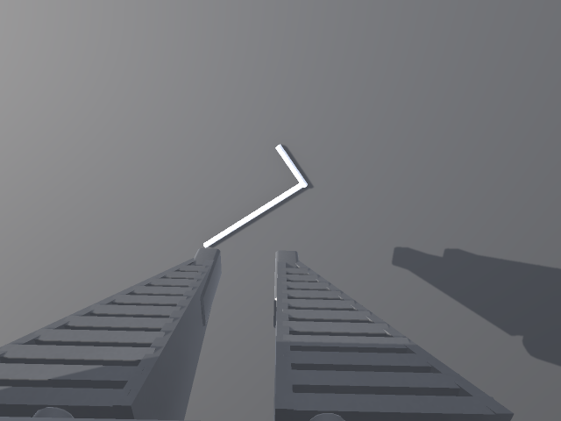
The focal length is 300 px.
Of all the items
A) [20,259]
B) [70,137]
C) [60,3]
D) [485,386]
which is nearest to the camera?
[60,3]

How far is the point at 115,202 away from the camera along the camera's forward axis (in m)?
0.163

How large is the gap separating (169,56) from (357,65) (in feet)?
0.276

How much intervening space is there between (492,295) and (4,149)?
0.288 meters

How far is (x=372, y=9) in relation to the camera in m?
0.124

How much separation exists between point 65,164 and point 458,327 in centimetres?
25.5

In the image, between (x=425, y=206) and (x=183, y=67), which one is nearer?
(x=183, y=67)

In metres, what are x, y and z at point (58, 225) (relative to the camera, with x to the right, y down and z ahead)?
(-0.127, 0.009, 0.170)

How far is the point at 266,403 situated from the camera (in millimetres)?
233

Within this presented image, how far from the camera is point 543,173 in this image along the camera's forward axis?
15.2 cm

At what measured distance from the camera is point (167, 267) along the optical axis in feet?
0.593

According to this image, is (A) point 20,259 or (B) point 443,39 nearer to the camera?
(B) point 443,39

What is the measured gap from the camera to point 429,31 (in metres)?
0.127

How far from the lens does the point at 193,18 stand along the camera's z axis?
0.415 ft

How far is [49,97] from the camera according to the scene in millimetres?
141

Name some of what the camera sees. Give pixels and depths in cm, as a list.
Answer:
- hex key (268, 204): 15.9 cm

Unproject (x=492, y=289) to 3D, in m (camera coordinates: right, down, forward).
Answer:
(0.131, 0.049, 0.183)

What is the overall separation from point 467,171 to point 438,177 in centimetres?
1.4
